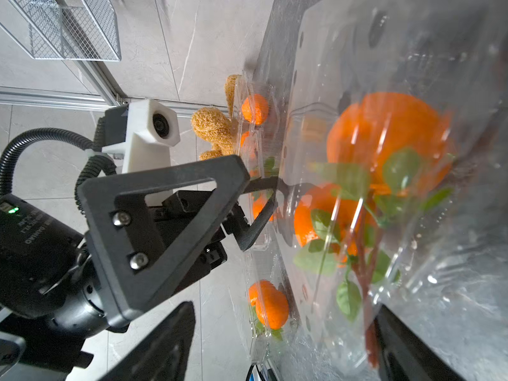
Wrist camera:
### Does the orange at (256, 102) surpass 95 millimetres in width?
No

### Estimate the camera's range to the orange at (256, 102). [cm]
About 42.1 centimetres

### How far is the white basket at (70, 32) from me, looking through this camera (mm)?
About 383 millimetres

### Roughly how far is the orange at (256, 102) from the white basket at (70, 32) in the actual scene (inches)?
About 13.7 inches

